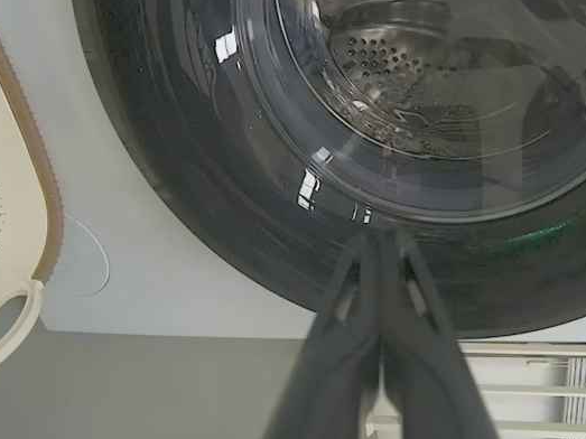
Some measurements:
distance from the surface at (249, 132) to the surface at (552, 249) is roughly 24.1 centimeters
Looking through the camera, the surface at (561, 213) is about 38.0 centimeters away.
The camera sees the surface at (50, 364) at a depth of 69.5 centimeters.
As the crow flies, the surface at (52, 165) to the surface at (197, 76) is 18.9 centimeters.
